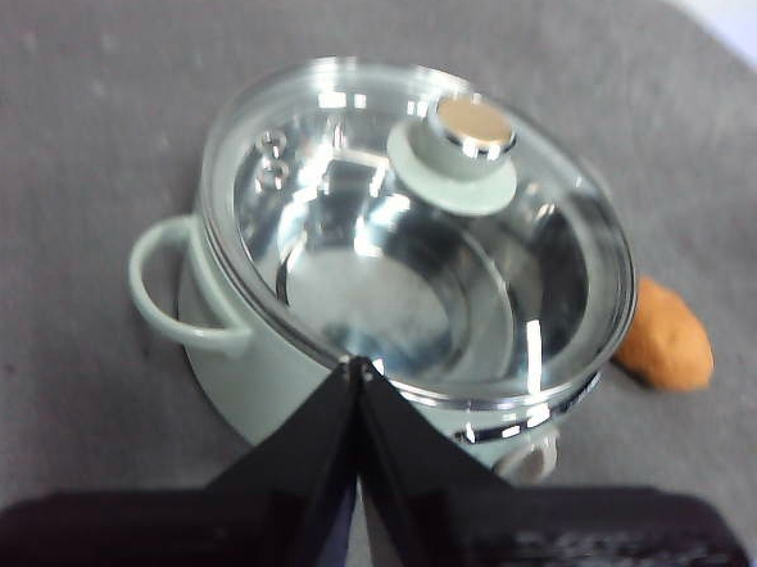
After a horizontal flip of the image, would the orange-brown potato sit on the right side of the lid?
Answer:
no
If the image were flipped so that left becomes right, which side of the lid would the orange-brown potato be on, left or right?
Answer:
left
